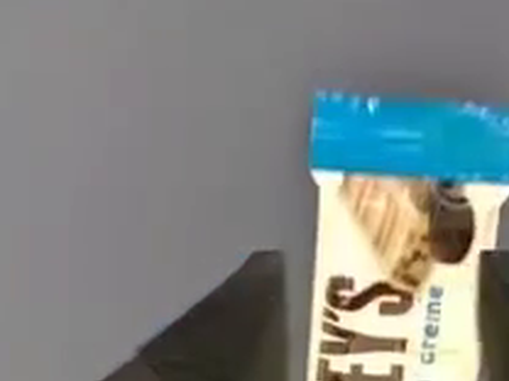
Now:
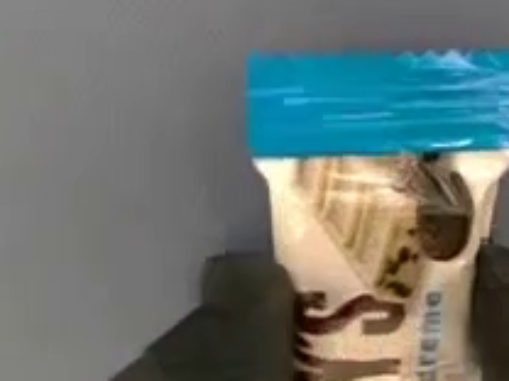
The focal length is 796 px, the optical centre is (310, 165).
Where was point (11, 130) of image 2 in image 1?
[108, 199]
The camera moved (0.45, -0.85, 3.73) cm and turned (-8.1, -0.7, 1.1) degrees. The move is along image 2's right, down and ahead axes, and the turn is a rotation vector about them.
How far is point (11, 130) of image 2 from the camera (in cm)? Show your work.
In image 1: (108, 199)
Lens distortion: small
With the camera's turn undone = (108, 199) rotated by (8.1, 0.7, -1.1) degrees = (117, 90)
Parallax in x = 117 - 11 = 106 px
Pixels from centre = 117 - 310 = -193 px
Depth = (focal length · move right - pixels from centre · move ahead) / parallax = (796 · 0.45 - (-193) · 3.73) / 106 = (358.2 - (-719.89)) / 106 = 1078.09 / 106 = 10.2 cm
